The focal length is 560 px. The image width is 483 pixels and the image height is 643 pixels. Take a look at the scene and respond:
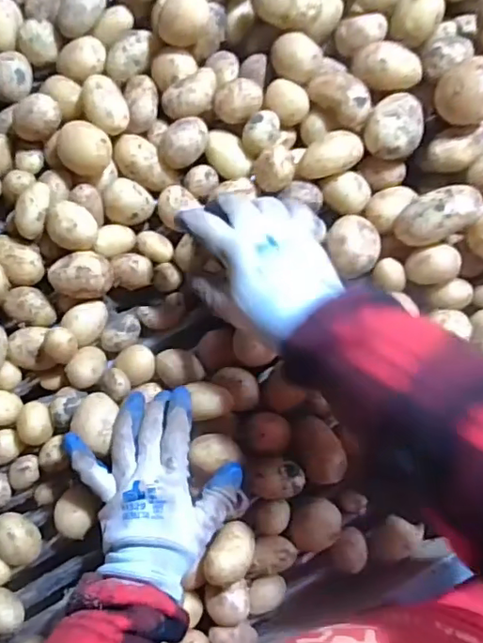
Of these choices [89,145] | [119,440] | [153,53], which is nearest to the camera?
[119,440]

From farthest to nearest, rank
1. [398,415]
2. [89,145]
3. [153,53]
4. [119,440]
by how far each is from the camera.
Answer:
[153,53] → [89,145] → [119,440] → [398,415]

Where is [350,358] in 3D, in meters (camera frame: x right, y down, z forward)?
(0.065, 0.028, 0.384)

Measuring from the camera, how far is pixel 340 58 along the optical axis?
62.0cm

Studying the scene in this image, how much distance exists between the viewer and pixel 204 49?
597mm

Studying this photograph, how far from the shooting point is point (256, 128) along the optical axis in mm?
564

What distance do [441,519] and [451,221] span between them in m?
0.272

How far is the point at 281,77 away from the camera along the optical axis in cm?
58.1

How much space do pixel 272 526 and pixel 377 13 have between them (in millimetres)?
480

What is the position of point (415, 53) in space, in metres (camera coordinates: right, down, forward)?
(0.146, -0.234, 0.585)

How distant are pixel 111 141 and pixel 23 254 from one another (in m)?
0.137

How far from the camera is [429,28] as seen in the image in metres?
0.578

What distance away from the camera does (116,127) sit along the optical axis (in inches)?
21.35

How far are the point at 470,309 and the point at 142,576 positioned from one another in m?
0.399

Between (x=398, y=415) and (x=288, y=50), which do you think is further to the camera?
(x=288, y=50)

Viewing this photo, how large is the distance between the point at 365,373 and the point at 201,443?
17.3 cm

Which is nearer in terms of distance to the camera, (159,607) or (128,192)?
(159,607)

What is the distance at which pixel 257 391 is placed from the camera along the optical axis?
0.532 meters

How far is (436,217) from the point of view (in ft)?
1.772

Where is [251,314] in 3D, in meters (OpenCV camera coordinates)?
(0.002, -0.001, 0.435)

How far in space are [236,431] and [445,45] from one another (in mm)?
384

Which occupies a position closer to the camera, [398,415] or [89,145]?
[398,415]

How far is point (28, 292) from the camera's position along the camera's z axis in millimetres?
526
